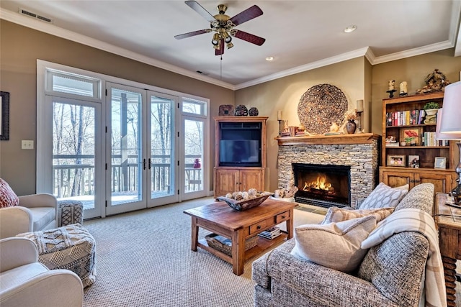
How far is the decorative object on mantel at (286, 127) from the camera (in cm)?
486.7
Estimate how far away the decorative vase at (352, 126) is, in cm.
387.3
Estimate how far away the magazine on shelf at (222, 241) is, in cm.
235.7
